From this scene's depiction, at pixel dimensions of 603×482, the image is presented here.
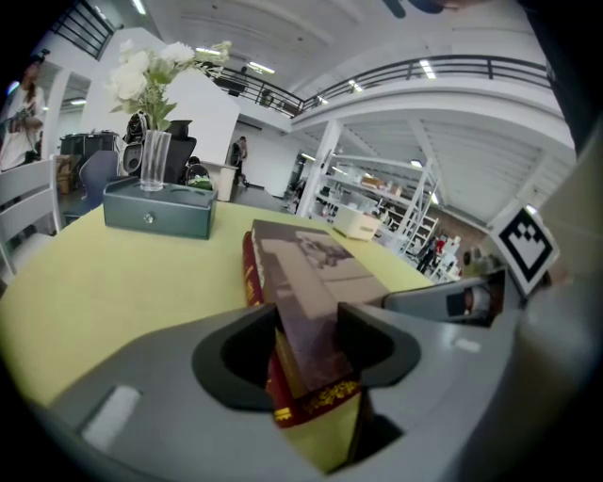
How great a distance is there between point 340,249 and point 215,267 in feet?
0.660

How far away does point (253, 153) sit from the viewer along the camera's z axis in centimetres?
482.1

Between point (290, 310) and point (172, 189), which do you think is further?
point (172, 189)

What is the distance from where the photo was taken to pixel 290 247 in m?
0.152

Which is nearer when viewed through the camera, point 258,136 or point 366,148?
point 366,148

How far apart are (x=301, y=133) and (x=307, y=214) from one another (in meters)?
3.202

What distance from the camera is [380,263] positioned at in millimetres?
488

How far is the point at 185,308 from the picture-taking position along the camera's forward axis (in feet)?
0.426

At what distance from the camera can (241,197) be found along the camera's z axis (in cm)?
351.2

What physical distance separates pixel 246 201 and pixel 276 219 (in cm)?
307.6

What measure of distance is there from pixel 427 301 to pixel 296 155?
659.2cm

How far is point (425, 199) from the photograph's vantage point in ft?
15.623

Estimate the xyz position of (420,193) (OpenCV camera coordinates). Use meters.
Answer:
(1.364, -0.474, 1.333)

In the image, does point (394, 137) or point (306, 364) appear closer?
point (306, 364)

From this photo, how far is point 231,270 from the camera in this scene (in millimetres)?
222

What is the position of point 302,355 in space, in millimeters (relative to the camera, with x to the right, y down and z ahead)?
(0, 78, 75)

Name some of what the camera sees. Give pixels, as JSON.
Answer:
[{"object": "red book", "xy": [252, 269]}]

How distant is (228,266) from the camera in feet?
0.746
